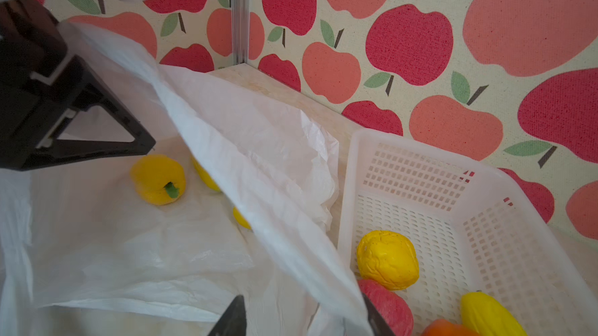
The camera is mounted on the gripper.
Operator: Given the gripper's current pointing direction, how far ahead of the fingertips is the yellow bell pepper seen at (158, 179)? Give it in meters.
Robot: Approximately 0.205 m
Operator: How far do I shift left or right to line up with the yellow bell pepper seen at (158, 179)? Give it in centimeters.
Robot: Left by 18.1 cm
